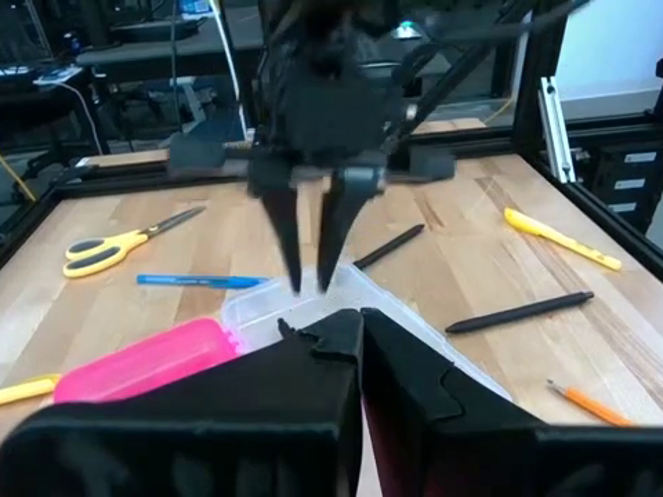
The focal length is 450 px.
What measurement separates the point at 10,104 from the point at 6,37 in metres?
1.675

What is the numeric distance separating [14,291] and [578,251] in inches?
24.18

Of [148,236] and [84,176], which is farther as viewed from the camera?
[84,176]

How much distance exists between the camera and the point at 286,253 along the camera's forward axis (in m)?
0.299

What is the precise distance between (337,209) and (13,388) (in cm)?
31.0

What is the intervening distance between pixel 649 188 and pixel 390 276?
1.751 ft

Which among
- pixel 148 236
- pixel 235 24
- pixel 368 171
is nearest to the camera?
pixel 368 171

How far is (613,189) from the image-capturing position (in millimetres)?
736

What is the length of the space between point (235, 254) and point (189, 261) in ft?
0.175

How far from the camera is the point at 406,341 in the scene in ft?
0.281

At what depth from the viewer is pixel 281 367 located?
7.0 cm

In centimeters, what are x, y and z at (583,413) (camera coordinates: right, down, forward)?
(17.6, 11.6, 32.0)

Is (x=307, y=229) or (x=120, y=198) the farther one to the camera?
(x=120, y=198)

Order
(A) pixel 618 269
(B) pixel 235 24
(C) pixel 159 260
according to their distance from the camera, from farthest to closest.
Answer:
1. (B) pixel 235 24
2. (C) pixel 159 260
3. (A) pixel 618 269

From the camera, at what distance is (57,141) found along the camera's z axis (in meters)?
3.004

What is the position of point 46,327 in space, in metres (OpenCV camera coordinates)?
(-0.284, 0.079, 0.426)

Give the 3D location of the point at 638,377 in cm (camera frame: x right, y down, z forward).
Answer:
(23.0, 9.7, 34.5)

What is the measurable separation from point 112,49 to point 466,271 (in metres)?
0.923

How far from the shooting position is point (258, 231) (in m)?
0.558

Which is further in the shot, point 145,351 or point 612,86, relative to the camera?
point 612,86

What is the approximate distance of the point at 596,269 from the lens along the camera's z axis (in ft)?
1.492

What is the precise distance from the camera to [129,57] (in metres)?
0.936

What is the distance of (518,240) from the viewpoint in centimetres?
50.5
